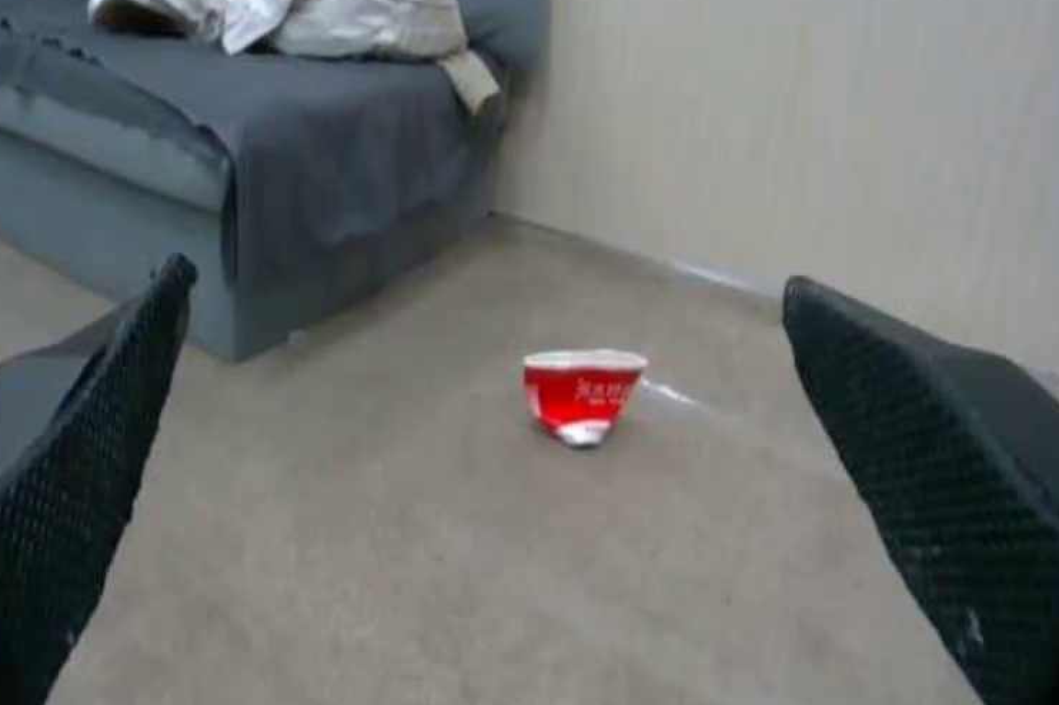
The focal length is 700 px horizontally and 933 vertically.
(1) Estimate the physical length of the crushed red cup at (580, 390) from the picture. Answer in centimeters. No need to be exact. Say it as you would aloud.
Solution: thirteen centimetres
